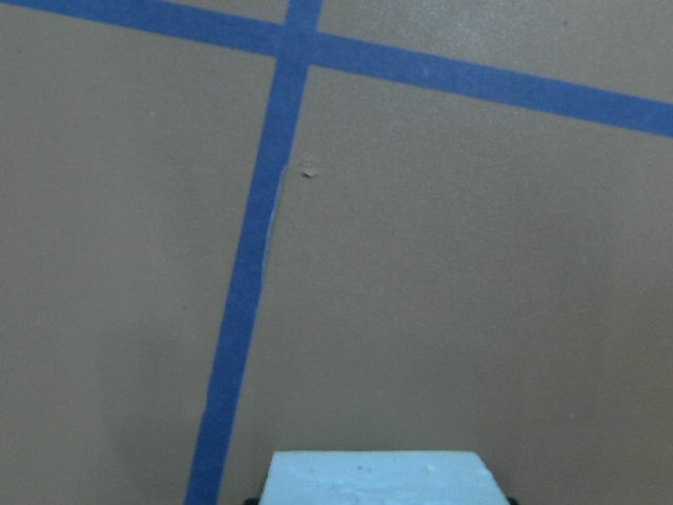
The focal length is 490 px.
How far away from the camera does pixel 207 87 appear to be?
146 mm

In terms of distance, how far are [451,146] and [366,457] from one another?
0.097 meters

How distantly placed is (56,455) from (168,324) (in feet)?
0.175

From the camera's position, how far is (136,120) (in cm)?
14.7

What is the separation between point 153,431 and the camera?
0.148 meters

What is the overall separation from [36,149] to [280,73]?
0.078 meters

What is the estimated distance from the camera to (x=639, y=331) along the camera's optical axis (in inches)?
5.80

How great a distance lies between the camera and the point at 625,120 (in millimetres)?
146

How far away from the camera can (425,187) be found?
0.482ft

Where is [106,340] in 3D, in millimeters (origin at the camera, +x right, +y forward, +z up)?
(-70, 148, -27)

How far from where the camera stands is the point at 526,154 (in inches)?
5.77

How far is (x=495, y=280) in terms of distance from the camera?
0.147 metres

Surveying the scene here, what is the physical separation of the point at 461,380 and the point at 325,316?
0.046 m

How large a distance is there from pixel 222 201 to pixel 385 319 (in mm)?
61

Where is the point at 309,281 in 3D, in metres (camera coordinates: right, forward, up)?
(-0.008, 0.148, -0.009)

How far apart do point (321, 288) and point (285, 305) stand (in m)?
0.012

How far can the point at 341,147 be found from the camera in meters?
0.147

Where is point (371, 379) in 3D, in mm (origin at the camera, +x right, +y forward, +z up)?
(11, 148, -39)
